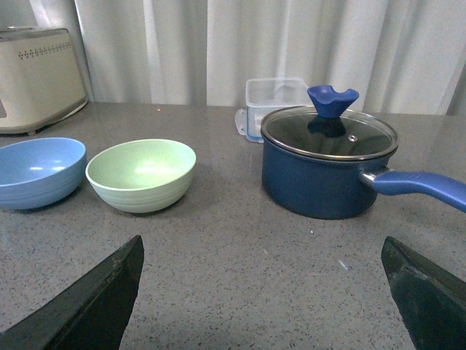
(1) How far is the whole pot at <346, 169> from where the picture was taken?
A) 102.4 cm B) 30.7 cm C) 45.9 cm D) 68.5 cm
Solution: B) 30.7 cm
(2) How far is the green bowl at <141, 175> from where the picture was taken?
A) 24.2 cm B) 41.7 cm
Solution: B) 41.7 cm
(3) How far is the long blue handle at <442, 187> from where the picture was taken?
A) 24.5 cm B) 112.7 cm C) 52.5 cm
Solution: A) 24.5 cm
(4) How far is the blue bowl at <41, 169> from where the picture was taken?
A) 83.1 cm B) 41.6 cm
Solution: B) 41.6 cm
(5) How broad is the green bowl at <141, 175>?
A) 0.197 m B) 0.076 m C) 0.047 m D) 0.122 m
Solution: D) 0.122 m
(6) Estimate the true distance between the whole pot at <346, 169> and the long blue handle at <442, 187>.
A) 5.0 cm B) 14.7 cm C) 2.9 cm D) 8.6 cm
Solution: D) 8.6 cm
